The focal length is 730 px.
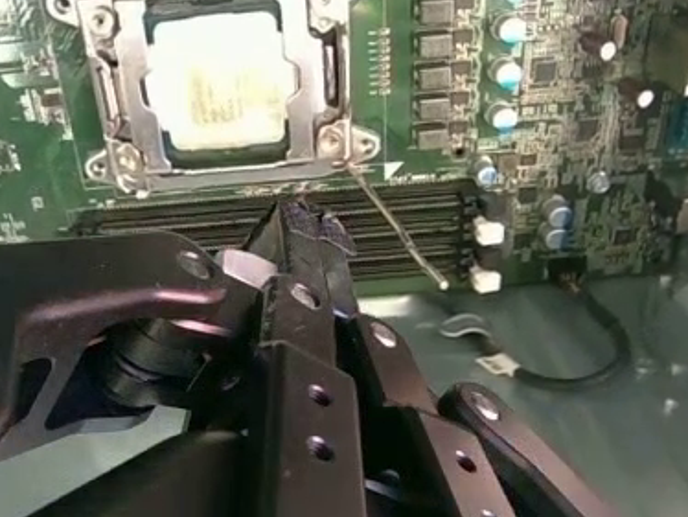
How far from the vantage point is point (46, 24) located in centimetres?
22.4

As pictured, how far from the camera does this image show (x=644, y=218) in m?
0.283

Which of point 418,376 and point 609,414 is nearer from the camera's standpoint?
point 418,376

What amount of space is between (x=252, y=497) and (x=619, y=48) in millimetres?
219

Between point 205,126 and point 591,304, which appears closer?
point 205,126

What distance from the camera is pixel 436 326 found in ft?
0.916

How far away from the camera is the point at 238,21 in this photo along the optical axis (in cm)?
22.3

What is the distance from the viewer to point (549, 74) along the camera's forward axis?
250mm

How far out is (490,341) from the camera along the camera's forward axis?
0.268 meters

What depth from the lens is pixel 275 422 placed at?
0.270ft

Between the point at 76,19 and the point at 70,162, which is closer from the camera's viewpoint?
the point at 76,19

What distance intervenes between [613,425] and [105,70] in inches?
7.56

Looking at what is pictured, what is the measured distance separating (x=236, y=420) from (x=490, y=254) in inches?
7.11

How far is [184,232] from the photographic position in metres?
0.264

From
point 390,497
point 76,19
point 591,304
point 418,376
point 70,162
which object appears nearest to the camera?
point 390,497

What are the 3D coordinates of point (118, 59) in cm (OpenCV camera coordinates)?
(-7.1, -6.3, 22.6)

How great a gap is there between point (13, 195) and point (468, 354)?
0.565 ft

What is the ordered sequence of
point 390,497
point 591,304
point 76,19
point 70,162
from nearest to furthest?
point 390,497, point 76,19, point 70,162, point 591,304

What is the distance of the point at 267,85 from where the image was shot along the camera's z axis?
0.234 meters

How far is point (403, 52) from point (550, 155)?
2.56 inches

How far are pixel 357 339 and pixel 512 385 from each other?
5.57 inches

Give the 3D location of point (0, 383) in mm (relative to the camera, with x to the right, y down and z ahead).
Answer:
(-34, 12, 69)

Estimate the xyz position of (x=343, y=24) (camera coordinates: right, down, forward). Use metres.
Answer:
(-0.001, -0.072, 0.230)
